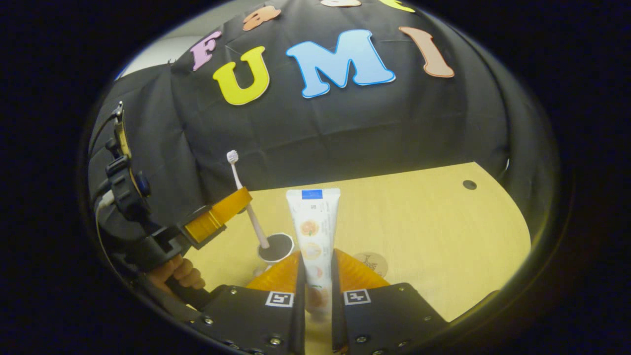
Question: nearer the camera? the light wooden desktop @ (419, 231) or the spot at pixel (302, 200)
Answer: the spot at pixel (302, 200)

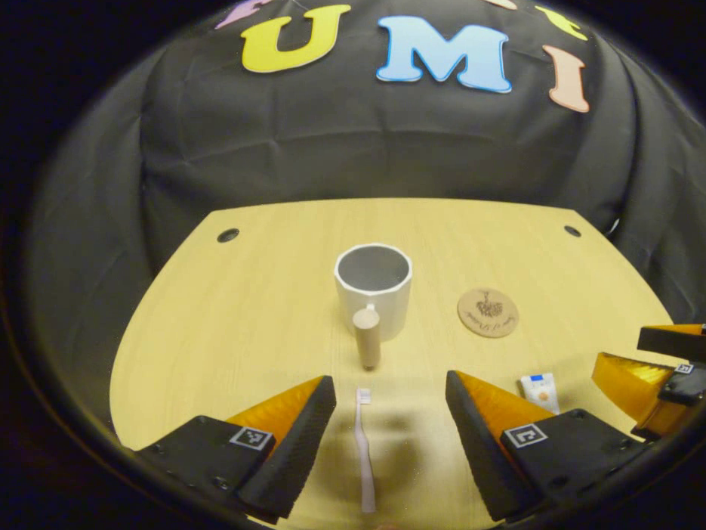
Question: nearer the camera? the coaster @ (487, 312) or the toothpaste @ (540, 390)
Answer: the toothpaste

